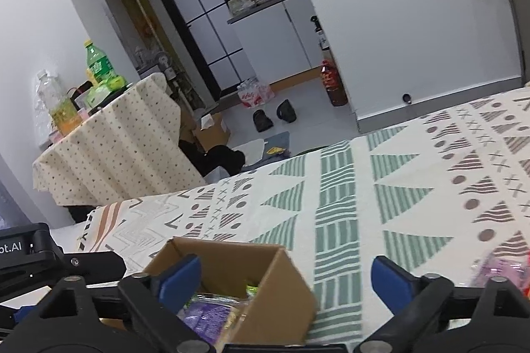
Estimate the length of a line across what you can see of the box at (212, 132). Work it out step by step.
True span ≈ 23.3 cm
Edge pixels: (197, 140), (226, 125)
Span in pixels = sqrt((226 - 197)^2 + (140 - 125)^2) = 33 px
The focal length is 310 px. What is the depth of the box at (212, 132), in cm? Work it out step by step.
Distance = focal length * true span / span in pixels = 310 * 23.3 / 33 = 218.9 cm
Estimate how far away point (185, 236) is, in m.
0.54
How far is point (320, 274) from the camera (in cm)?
33.1
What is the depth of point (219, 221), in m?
0.52
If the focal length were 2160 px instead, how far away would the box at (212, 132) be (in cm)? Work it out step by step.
Distance = focal length * true span / span in pixels = 2160 * 23.3 / 33 = 1525.1 cm
